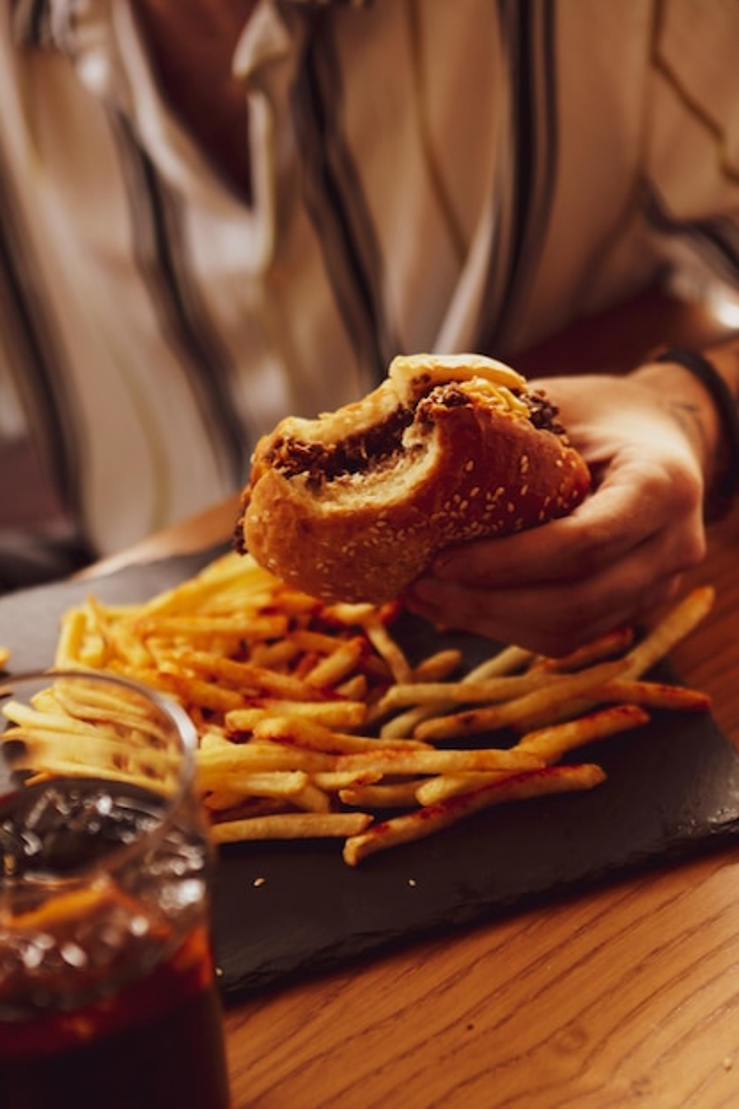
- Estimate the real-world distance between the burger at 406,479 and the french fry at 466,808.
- About 4.0 inches
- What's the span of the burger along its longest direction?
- About 4.1 inches
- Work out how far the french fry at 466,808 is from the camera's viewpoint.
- About 23.4 inches
